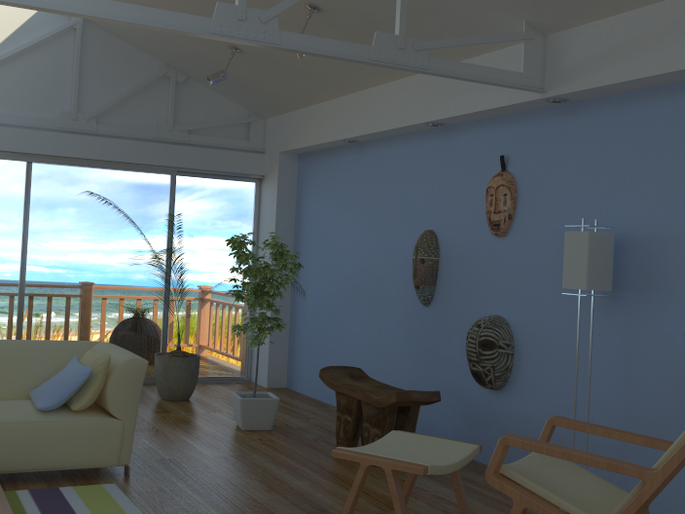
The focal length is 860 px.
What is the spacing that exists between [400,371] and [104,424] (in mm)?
2499

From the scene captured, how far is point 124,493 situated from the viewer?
4372mm

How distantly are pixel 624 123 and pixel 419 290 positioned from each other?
6.53ft

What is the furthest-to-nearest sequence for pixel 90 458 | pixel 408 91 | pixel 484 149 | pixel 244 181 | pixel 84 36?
pixel 244 181
pixel 84 36
pixel 408 91
pixel 484 149
pixel 90 458

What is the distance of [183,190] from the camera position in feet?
26.3

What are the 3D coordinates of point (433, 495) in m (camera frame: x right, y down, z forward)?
(0.49, 1.28, 4.71)

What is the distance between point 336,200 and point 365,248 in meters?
0.68

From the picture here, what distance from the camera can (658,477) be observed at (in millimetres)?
3054

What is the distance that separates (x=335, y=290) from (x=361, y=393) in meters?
2.07

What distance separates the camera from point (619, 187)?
462 centimetres

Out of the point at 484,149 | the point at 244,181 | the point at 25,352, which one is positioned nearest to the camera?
the point at 25,352

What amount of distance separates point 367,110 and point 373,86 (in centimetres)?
20

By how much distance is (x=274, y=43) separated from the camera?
4.07 metres

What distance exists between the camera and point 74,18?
743cm

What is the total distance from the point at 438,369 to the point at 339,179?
212 centimetres

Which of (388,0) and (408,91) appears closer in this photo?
(388,0)

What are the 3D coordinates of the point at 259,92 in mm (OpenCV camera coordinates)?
(-744, -1466, 7657)

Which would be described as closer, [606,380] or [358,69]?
[606,380]

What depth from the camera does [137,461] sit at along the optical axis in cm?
502

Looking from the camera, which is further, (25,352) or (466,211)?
(466,211)

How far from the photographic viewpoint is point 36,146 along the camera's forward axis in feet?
23.8

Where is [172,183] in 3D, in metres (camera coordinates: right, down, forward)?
(-1.57, -0.68, 7.91)

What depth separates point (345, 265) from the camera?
721 cm
